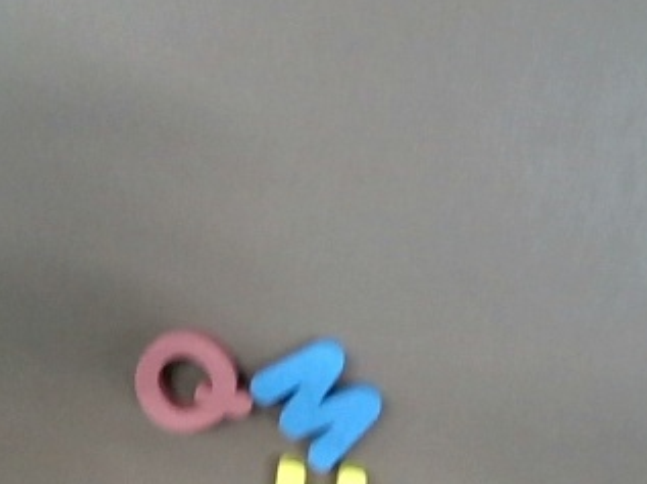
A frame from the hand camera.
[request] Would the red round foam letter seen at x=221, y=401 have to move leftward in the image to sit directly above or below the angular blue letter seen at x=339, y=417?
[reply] no
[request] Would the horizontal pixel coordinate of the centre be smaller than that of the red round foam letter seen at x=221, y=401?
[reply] no
